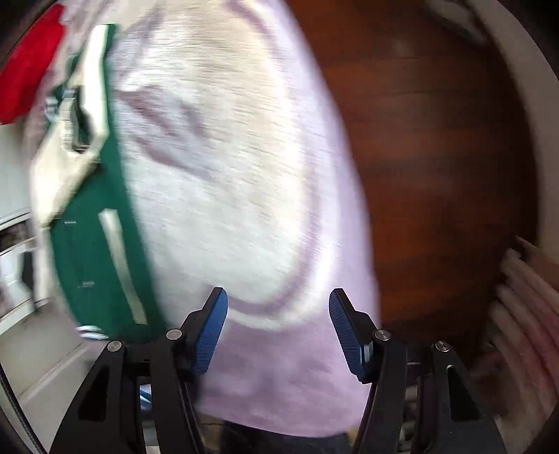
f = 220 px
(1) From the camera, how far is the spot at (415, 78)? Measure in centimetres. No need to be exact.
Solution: around 13 centimetres
